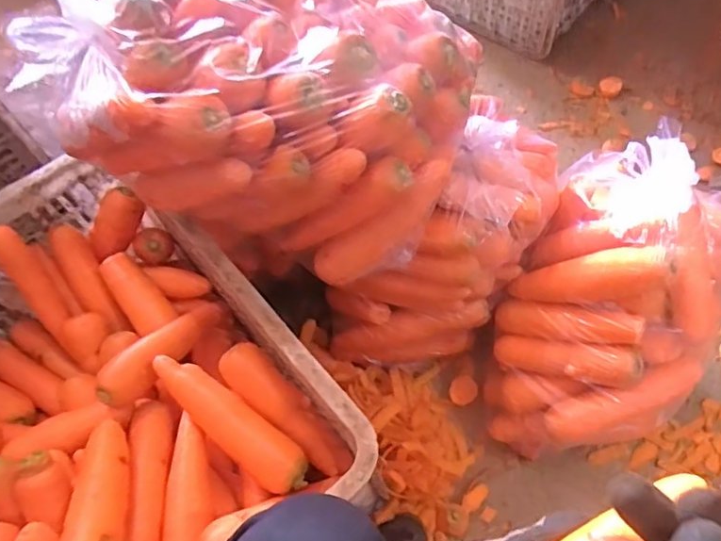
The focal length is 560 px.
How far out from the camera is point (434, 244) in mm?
573

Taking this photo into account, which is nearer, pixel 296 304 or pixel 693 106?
pixel 296 304

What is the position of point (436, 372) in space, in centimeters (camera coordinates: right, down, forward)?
(11.2, 14.8, 79.2)

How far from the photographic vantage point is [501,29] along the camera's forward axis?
3.574 feet

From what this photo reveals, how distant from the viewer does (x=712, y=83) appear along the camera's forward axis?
1031 millimetres

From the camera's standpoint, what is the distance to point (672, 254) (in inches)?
21.24

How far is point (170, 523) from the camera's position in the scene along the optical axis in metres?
0.53

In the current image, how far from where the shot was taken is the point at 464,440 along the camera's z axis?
0.74 metres

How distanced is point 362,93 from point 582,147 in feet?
2.10

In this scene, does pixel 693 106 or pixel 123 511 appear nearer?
pixel 123 511

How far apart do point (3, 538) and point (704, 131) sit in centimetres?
114.3

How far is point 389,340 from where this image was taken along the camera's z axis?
0.72 meters

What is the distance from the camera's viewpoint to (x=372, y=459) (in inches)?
18.79

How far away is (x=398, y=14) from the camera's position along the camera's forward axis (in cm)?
53.1

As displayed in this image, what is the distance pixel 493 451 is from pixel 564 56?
77.6 centimetres

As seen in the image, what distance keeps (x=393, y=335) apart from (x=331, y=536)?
1.301 feet

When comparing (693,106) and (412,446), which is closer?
(412,446)

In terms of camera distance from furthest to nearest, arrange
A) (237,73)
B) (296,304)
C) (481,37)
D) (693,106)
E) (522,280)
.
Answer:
(481,37), (693,106), (296,304), (522,280), (237,73)

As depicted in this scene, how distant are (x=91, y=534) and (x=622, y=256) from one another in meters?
0.56

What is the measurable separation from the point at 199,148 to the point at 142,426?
11.45 inches

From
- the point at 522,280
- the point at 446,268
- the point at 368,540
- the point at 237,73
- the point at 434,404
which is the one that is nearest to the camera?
the point at 368,540

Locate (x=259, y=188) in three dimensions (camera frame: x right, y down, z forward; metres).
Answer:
(-0.086, -0.071, 0.506)

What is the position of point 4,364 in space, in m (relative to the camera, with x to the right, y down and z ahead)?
(-0.444, 0.119, 0.756)
